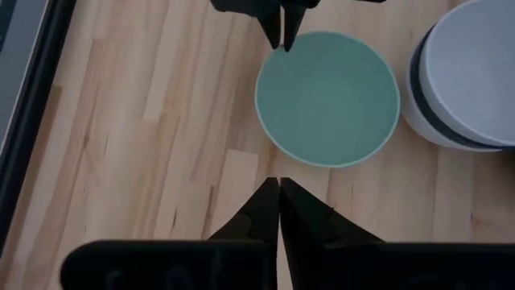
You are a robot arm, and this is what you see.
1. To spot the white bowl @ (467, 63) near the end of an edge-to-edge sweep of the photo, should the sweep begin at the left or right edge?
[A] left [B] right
A
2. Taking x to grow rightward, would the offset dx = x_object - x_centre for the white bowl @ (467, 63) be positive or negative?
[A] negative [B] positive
B
